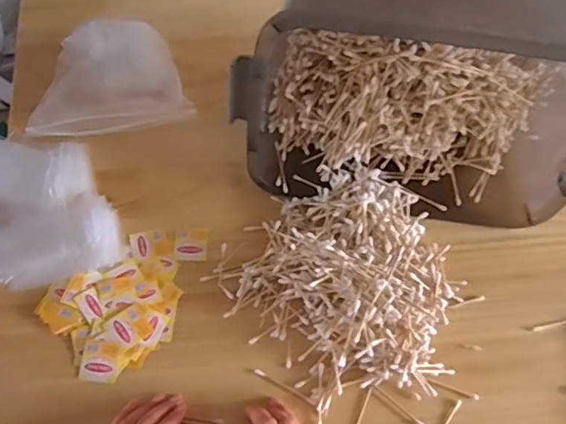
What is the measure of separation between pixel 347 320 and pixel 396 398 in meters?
0.10

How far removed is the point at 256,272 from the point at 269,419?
6.76 inches

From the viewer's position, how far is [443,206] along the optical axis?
676 millimetres

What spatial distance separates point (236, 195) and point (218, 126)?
0.396ft

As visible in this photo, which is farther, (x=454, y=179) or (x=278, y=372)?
(x=454, y=179)

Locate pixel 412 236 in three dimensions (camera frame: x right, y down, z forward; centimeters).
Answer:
(15.1, 2.9, 64.1)

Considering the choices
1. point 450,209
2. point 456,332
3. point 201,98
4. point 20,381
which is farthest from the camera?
point 201,98

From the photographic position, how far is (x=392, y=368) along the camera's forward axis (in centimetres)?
56.1

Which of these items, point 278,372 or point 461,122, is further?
point 461,122

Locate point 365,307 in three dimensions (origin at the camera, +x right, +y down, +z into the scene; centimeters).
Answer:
(8.5, 10.0, 56.2)

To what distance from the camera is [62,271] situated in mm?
593

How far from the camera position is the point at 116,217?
2.075 ft

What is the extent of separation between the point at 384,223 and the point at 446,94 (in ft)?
0.52

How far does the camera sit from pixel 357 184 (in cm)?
65.0

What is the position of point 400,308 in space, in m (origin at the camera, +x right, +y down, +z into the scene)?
(0.123, 0.103, 0.574)

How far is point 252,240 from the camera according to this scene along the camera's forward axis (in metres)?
0.64

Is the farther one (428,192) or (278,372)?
(428,192)

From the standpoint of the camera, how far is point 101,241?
598 mm

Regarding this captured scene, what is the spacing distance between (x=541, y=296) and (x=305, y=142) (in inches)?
13.10

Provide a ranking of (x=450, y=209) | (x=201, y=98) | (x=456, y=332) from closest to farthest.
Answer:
1. (x=456, y=332)
2. (x=450, y=209)
3. (x=201, y=98)

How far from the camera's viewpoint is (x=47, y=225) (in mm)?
615

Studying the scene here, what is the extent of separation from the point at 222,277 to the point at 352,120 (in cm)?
23.3

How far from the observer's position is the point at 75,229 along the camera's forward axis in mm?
601
